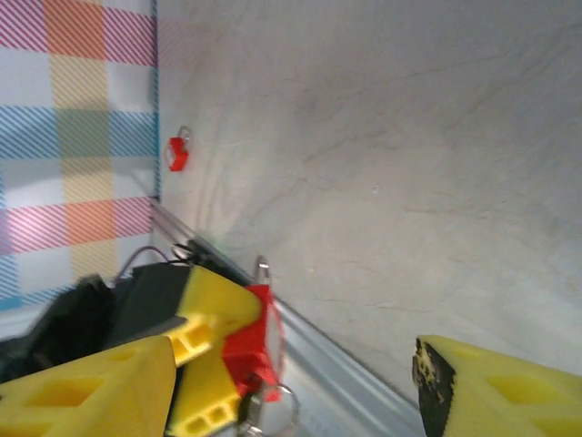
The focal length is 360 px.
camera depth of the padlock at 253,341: 0.161 m
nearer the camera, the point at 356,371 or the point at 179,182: the point at 356,371
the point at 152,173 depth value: 0.757 m
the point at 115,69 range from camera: 0.653 m
